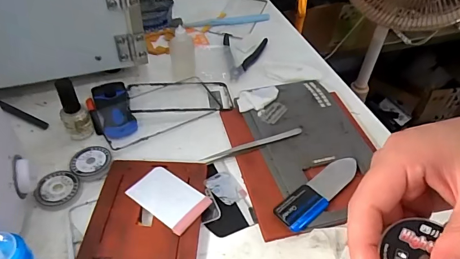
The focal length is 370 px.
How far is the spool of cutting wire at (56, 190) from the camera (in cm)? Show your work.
Opposite edges: (34, 190), (79, 189)
Real size ~ 4.9 cm
Size in pixels = sqrt((79 - 34)**2 + (190 - 189)**2) = 45 px
Distance = focal length * real size / size in pixels = 370 * 4.9 / 45 = 40.3 cm
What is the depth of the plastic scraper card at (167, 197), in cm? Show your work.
Opposite edges: (142, 177), (195, 219)
Real size ~ 7.2 cm
Size in pixels = sqrt((195 - 142)**2 + (219 - 177)**2) = 68 px
Distance = focal length * real size / size in pixels = 370 * 7.2 / 68 = 39.2 cm
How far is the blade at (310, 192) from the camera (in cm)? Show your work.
Opposite edges: (284, 223), (356, 160)
Real size ~ 10.5 cm
Size in pixels = sqrt((356 - 284)**2 + (223 - 160)**2) = 96 px
Distance = focal length * real size / size in pixels = 370 * 10.5 / 96 = 40.5 cm
